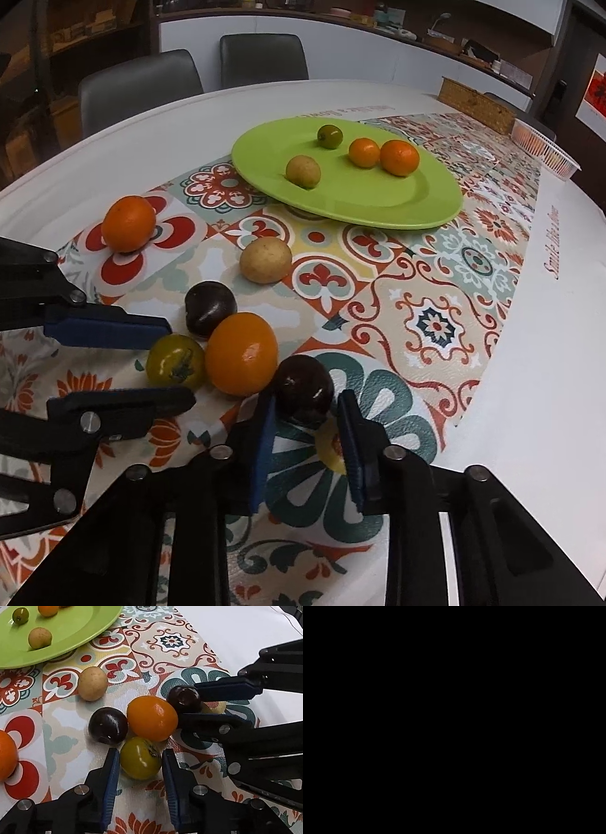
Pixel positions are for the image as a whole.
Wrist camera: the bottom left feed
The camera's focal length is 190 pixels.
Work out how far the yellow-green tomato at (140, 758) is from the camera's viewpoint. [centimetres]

12 cm or so.

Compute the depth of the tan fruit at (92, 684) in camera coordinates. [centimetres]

Approximately 15 cm.

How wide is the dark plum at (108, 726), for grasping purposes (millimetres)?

About 29 mm, judging by the image.

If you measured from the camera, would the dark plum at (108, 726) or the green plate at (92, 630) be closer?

The dark plum sits closer.

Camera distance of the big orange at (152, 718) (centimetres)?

Approximately 13 cm.

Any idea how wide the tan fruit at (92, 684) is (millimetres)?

Close to 25 mm.

